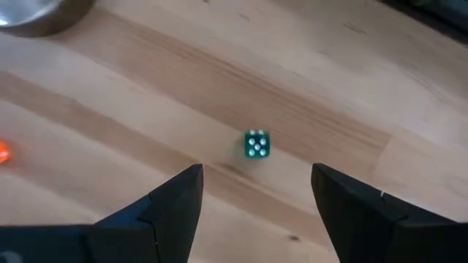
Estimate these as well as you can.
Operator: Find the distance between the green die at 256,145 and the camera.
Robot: It's about 14 centimetres away.
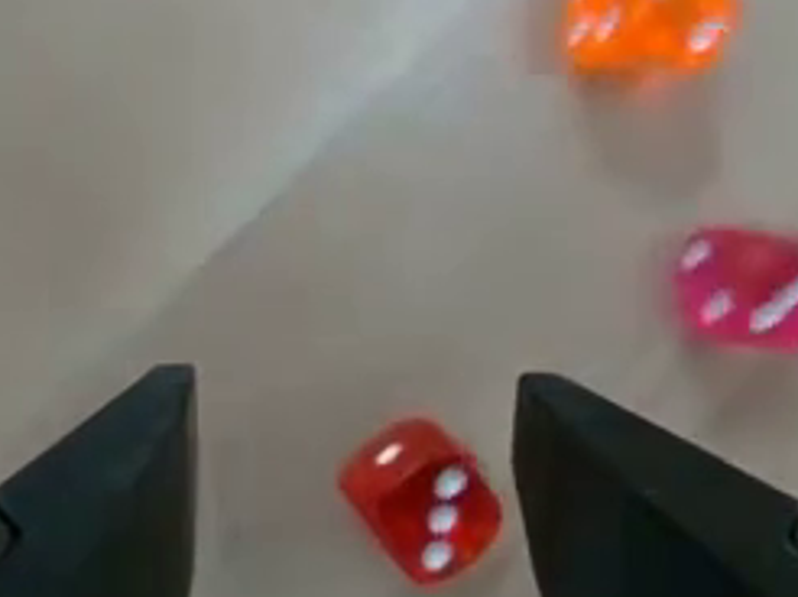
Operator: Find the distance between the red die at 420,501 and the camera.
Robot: It's about 12 centimetres away.
